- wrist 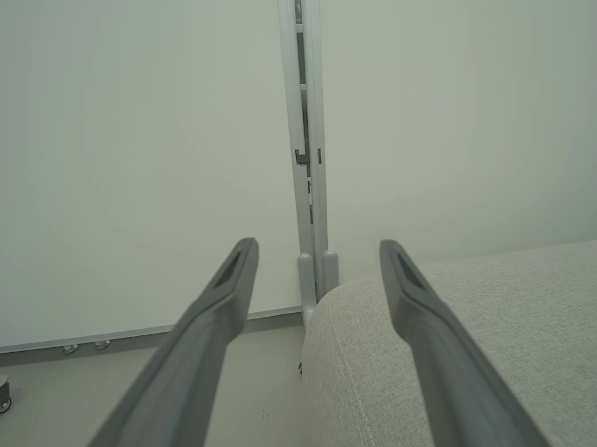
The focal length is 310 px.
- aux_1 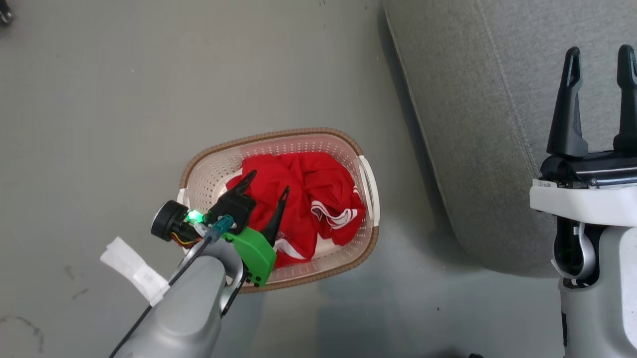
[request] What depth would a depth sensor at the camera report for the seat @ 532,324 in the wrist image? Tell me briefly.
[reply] 297 mm from the camera.
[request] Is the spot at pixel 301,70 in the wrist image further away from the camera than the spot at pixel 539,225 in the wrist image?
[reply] No.
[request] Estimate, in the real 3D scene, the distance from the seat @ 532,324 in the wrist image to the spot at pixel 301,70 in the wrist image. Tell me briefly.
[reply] Looks like 604 mm.
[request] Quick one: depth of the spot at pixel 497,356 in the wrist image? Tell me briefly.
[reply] Approximately 270 mm.
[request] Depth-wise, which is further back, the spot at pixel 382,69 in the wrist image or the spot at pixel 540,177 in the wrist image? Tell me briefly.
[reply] It would be the spot at pixel 540,177 in the wrist image.
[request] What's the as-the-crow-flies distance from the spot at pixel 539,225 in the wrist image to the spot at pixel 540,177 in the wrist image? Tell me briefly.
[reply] 142 mm or so.
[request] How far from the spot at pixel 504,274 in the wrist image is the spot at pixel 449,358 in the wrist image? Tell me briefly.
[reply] ~406 mm
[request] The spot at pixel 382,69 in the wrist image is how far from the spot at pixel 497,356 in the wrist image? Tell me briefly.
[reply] 600 mm
